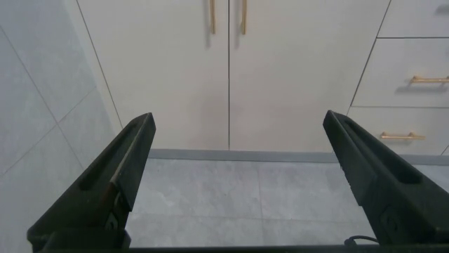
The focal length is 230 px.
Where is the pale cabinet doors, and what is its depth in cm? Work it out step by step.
Position in the image: (295, 70)
Edge pixels: (230, 76), (360, 76)
Span in the image = 360 - 230 = 130 px
Actual span ~ 41.1 cm
Depth = focal length * actual span / span in the image = 230 * 41.1 / 130 = 72.7 cm
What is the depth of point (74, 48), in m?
0.667
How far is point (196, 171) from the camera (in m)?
1.030
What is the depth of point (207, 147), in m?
0.955
